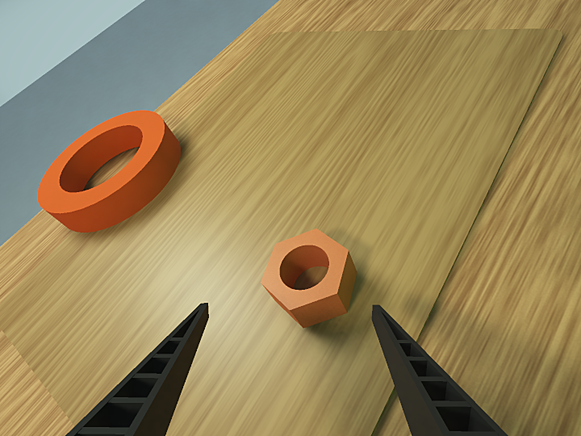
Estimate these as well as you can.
measured depth of the nut seen at (302, 259): 19.4 centimeters
sensor-to-point (34, 245) distance: 30.6 centimeters
point (345, 278)/point (107, 287) closer to camera: Point (345, 278)
the nut seen at (302, 259) ↔ point (510, 208) distance: 10.6 centimeters
true distance point (107, 287) to point (448, 308): 20.2 centimeters
lens-to-point (243, 39) distance: 42.0 centimeters
